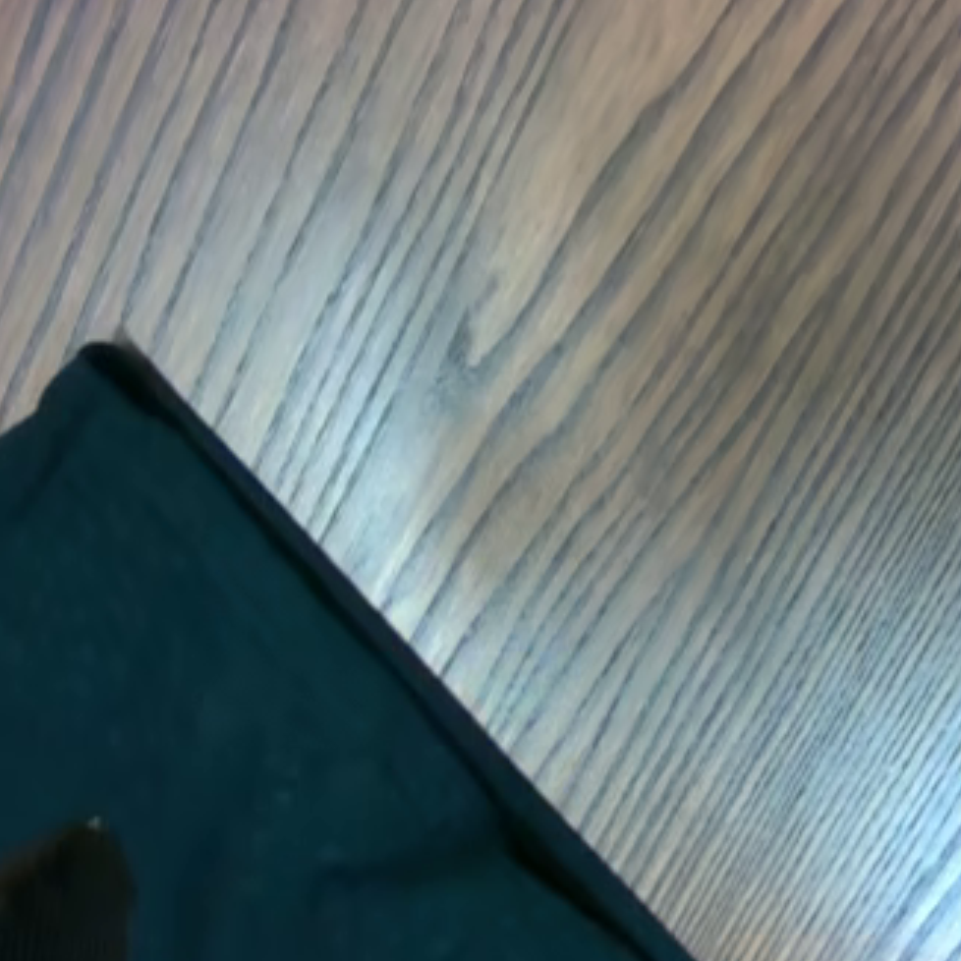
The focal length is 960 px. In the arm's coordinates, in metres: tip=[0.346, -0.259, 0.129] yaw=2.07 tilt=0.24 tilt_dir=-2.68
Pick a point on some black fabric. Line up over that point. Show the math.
Black fabric: at (104, 652)
Spot straight below the gripper: (569, 558)
Error right in the image ≈ -0.114 m
Error up in the image ≈ -0.025 m
Image right, in the arm's axes = (cos(yaw), sin(yaw)) = (cos(2.07), sin(2.07)) = (-0.479, 0.878)
Image up, in the arm's axes = (-sin(yaw), cos(yaw)) = (-0.878, -0.479)
Move = error right * image right + error up * image up = -0.114 * (-0.479, 0.878) + (-0.025) * (-0.878, -0.479) = (0.077, -0.088) m
Target = tip + move = (0.346, -0.259) + (0.077, -0.088) = (0.423, -0.347) m
Distance to move = sqrt(0.077^2 + (-0.088)^2) = 0.117 m
Lined up before moving (within 0.02 m)? 0.117 >= 0.02, so no
